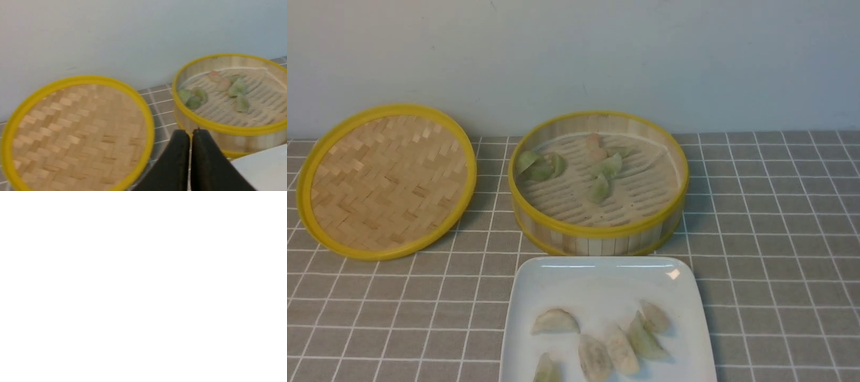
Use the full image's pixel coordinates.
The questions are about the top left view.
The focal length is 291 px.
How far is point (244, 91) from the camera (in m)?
0.631
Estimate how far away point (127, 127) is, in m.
0.554
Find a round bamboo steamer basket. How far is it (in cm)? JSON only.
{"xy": [261, 129], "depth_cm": 49.0}
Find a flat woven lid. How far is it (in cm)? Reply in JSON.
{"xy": [77, 133], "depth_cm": 55.1}
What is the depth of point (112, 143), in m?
0.539
